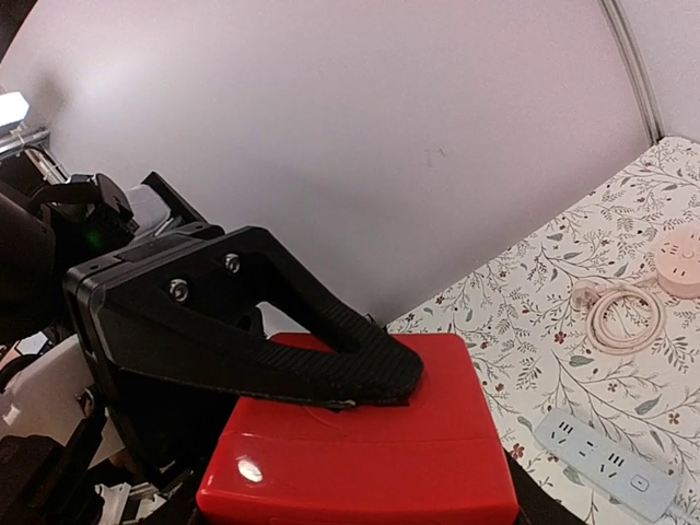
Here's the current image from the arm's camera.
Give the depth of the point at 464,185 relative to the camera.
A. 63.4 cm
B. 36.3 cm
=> A
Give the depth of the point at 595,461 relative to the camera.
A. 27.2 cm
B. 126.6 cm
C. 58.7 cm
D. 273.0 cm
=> A
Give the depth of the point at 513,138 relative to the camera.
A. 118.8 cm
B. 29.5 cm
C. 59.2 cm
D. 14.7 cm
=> C
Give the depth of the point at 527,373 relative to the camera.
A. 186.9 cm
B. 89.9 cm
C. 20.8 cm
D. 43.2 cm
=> D
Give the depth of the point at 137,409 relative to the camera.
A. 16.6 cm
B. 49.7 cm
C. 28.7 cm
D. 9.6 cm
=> D
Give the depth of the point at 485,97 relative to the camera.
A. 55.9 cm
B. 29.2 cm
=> A
